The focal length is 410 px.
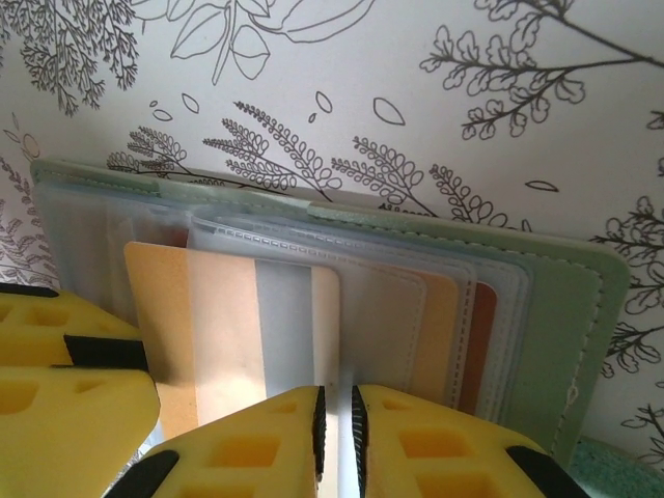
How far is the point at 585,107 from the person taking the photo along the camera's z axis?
0.060m

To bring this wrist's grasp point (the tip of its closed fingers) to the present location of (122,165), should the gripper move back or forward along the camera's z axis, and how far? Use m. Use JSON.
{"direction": "forward", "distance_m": 0.018}

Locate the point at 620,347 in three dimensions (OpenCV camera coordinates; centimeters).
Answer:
(5.0, 1.7, 7.1)

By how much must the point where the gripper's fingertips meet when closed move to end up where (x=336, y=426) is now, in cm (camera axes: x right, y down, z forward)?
(-0.1, 0.9, 0.7)

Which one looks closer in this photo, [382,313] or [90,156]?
[382,313]

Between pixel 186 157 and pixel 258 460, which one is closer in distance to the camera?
pixel 258 460

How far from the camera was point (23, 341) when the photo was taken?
0.099m

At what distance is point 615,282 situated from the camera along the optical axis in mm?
67

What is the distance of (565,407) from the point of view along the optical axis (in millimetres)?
77

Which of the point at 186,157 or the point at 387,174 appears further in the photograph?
the point at 186,157

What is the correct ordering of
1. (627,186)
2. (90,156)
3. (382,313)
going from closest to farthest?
(627,186) < (382,313) < (90,156)

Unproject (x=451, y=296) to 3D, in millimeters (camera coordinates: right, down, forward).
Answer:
(22, 9, 78)

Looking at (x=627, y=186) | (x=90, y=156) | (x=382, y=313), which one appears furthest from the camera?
(x=90, y=156)

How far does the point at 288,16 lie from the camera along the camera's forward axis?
7.5 cm

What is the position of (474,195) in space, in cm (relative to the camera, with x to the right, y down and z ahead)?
(2.5, -0.9, 7.2)

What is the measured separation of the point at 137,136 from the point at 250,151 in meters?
0.036

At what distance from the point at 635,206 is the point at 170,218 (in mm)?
97

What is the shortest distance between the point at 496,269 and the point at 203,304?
6.6 centimetres

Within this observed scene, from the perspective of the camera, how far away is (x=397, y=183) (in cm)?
7.8

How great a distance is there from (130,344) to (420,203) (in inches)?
3.38

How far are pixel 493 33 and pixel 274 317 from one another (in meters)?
0.069

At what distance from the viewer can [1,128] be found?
131 mm

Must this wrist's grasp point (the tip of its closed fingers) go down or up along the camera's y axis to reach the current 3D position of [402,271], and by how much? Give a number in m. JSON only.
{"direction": "up", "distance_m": 0.031}

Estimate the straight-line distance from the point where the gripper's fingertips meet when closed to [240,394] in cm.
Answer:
2.8

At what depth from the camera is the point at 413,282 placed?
80 mm

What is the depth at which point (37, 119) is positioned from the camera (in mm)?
121

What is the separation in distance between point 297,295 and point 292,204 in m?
0.020
